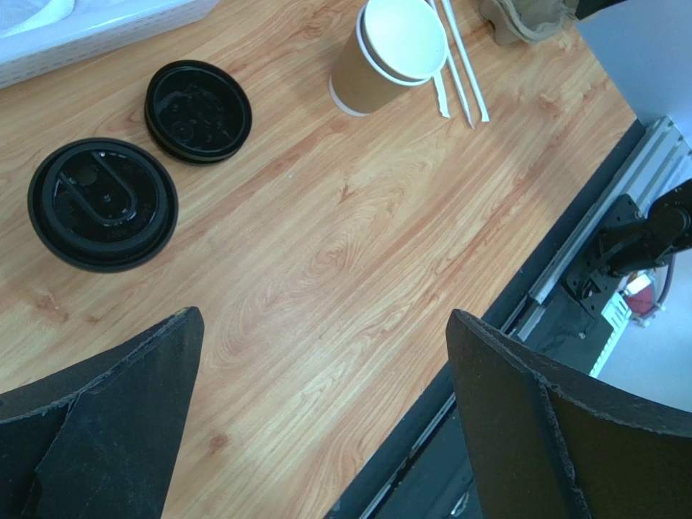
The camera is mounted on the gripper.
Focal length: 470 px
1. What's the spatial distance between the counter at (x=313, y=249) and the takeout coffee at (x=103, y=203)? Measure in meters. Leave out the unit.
0.209
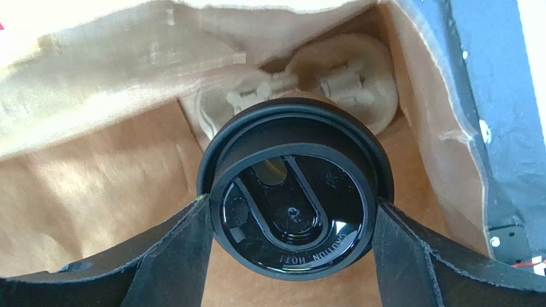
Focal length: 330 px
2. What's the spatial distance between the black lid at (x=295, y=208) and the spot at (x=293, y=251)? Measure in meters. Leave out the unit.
0.020
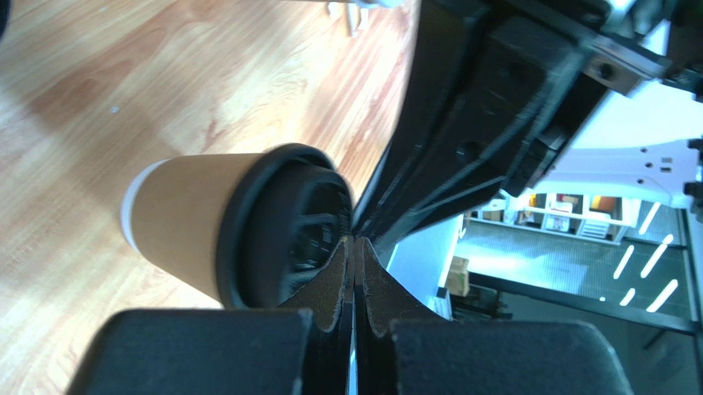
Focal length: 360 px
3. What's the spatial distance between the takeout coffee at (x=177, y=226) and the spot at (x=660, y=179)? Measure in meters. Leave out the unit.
0.442
